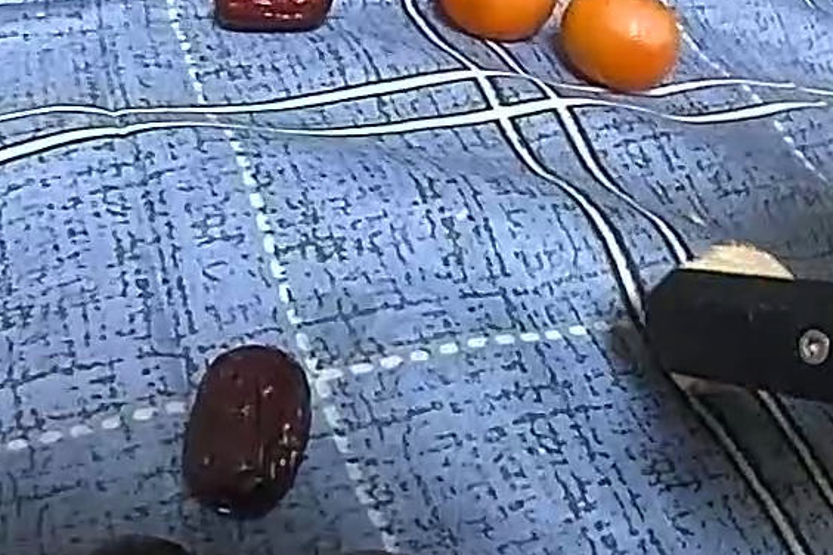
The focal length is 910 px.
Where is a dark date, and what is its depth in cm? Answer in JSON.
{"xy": [247, 424], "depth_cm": 13.6}
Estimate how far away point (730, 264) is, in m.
0.164
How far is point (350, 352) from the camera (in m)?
0.165
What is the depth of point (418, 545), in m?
0.142
